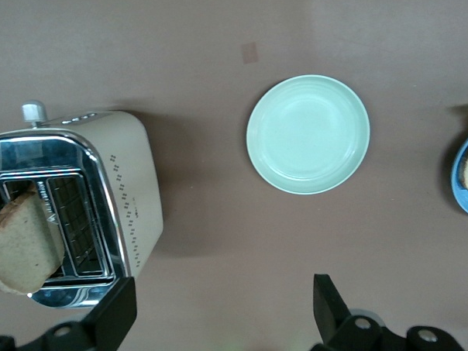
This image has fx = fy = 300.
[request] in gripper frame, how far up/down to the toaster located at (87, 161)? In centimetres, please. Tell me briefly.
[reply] It's 5.4 cm up.
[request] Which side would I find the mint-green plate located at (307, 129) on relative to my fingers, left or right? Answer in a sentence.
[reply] From the hand's current position, the mint-green plate located at (307, 129) is to the right.
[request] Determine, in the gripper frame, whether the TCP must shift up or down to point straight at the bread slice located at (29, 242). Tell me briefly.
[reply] Move the gripper down.
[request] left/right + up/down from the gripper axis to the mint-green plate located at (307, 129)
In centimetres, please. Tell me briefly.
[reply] The gripper should go 11.4 cm right and 9.7 cm up.
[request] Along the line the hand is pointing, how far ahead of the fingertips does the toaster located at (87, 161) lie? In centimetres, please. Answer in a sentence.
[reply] In the gripper's forward direction, the gap from the tips to the toaster located at (87, 161) measures 18.2 cm.
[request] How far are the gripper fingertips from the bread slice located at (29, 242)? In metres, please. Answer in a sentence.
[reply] The bread slice located at (29, 242) is located 0.322 m from the end effector's fingertips.
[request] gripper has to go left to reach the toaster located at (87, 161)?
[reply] yep
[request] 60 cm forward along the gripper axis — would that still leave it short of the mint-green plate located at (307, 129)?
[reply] nope
